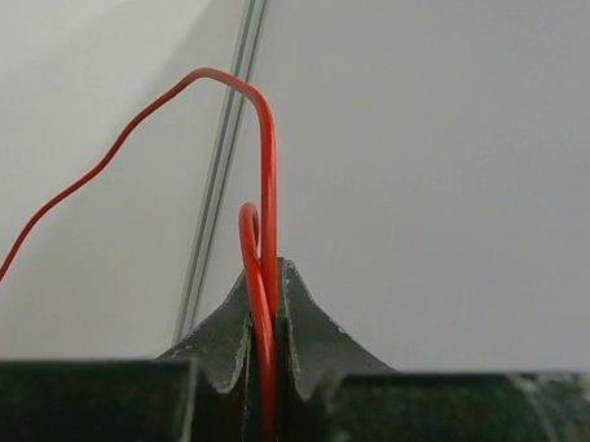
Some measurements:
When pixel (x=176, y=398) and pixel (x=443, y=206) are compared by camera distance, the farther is pixel (x=443, y=206).
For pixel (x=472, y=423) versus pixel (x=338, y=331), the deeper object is pixel (x=338, y=331).
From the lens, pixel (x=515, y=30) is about 68 cm away.
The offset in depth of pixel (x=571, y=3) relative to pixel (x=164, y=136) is -16 cm.
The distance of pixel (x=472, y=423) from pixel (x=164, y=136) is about 81 cm.
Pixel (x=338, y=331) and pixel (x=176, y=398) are 6 cm apart.
